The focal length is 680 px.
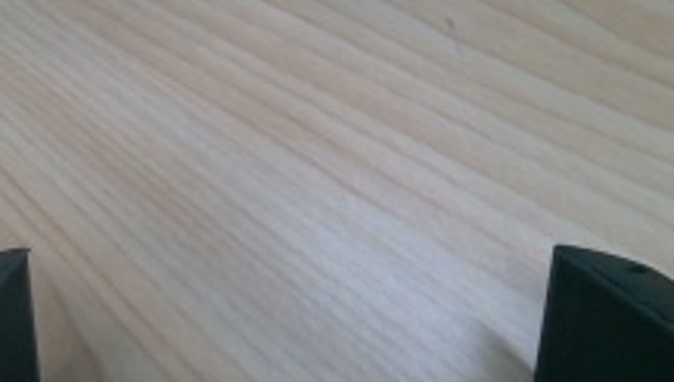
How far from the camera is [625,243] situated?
0.403 feet

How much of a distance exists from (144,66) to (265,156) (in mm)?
32

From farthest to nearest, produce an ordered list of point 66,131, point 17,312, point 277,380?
point 66,131
point 277,380
point 17,312

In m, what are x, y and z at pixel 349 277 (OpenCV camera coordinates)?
(0.002, 0.014, 0.111)

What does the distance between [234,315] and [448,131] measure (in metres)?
0.055

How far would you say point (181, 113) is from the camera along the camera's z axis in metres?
0.126

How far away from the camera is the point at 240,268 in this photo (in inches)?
4.31

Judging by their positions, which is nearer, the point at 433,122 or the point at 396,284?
the point at 396,284

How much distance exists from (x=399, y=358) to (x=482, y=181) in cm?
3.8

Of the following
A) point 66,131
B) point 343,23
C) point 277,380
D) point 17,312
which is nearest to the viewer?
point 17,312

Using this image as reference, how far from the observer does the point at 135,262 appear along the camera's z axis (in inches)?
4.23

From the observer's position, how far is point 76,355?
0.097 metres

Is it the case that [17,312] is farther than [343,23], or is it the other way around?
[343,23]

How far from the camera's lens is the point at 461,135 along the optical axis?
0.132 metres

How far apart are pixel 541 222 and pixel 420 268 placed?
0.079 feet

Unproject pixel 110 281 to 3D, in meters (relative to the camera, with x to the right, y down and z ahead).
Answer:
(-0.037, 0.015, 0.105)

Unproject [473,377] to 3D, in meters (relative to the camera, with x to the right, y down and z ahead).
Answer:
(0.020, 0.028, 0.104)

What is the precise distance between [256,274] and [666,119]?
85 mm

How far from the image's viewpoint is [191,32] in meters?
0.138

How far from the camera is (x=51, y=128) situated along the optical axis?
4.75 inches

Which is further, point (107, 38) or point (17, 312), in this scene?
point (107, 38)

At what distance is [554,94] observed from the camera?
0.141m
